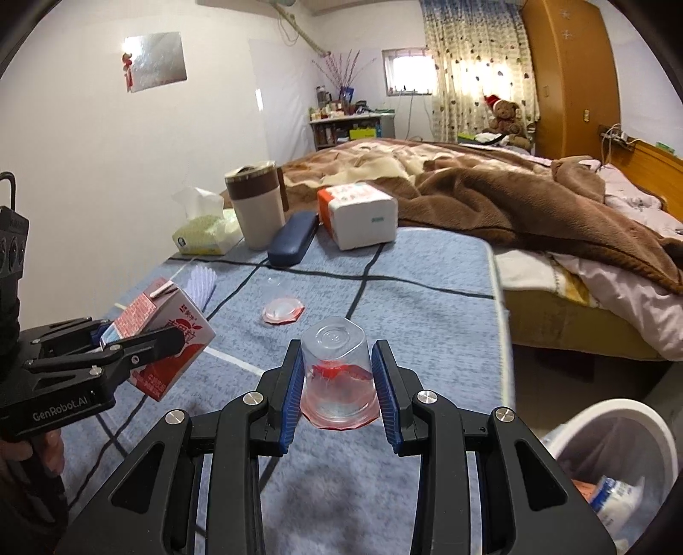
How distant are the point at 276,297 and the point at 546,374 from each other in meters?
0.836

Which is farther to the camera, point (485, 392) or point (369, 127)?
point (369, 127)

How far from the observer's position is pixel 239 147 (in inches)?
60.35

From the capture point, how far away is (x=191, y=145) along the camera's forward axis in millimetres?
1206

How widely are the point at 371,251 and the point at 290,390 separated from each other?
12.00 inches

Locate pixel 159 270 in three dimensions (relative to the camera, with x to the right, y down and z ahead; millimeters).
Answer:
(-342, -27, 430)

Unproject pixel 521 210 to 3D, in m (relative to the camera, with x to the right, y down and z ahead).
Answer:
(0.424, -0.166, 0.471)

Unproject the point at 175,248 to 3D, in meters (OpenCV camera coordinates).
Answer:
(-0.902, -0.199, 1.292)

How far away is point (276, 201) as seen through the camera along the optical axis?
39.6cm

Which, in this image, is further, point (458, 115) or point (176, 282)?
point (458, 115)

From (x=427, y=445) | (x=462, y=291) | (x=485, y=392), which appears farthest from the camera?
(x=462, y=291)

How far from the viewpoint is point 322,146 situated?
7.505 feet

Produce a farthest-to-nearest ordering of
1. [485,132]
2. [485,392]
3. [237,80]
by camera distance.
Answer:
[485,132]
[237,80]
[485,392]

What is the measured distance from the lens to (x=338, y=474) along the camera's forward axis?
5.67 inches

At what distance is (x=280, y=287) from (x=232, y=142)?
1.592 m

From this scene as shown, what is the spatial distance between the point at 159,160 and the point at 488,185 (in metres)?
1.467

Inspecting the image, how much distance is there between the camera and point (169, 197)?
1185mm

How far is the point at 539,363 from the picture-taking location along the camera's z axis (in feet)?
2.072

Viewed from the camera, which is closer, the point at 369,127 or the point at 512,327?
the point at 512,327

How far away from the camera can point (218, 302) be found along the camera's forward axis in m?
0.320

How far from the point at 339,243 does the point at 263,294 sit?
0.127 meters

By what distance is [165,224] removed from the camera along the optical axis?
1.201 meters

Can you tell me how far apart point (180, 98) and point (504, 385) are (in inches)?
68.34
